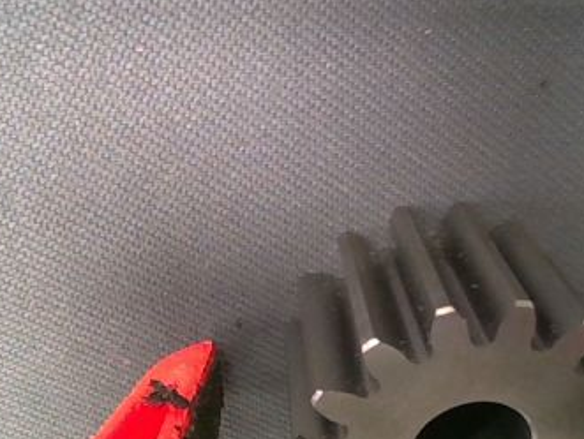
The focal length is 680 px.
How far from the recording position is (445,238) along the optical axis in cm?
9.2

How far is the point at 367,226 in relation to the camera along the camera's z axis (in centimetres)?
9.4

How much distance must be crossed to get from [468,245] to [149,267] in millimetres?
43

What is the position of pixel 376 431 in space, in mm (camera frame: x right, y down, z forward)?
(10, 24, 79)

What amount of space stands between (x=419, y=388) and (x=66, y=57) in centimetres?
5.7

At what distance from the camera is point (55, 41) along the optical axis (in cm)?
8.1

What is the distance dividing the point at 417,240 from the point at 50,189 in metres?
0.048

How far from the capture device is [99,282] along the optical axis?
3.79 inches

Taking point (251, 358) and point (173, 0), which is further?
point (251, 358)

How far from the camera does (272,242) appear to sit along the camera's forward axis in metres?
0.094

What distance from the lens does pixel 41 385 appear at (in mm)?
104

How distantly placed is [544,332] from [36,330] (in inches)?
2.71

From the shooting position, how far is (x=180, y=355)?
0.093 metres

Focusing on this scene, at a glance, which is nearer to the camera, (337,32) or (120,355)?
(337,32)

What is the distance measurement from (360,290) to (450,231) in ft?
0.055

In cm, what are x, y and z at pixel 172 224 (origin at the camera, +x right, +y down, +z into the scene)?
(-1.6, 0.1, 9.3)

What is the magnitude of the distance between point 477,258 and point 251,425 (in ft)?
0.155

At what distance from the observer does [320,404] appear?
0.252 ft

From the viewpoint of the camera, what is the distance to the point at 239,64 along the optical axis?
83mm

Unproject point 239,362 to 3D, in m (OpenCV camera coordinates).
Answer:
(-0.008, 0.021, 0.103)
